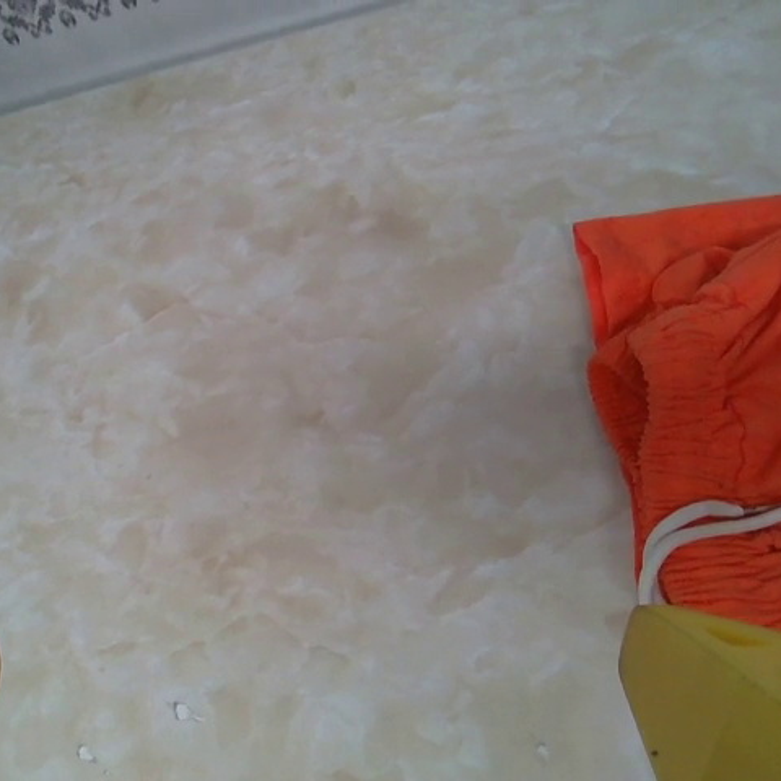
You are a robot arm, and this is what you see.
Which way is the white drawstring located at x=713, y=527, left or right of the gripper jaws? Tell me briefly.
Should be right.

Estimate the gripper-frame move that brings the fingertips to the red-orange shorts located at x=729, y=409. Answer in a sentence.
Move 0.158 m to the right, 0.034 m down and 0.142 m forward.

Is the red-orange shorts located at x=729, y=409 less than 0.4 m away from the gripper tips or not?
Yes.

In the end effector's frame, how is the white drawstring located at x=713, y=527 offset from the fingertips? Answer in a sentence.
It's 0.142 m to the right, 0.065 m down and 0.110 m forward in the gripper's frame.

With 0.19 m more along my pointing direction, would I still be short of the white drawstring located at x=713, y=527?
No.

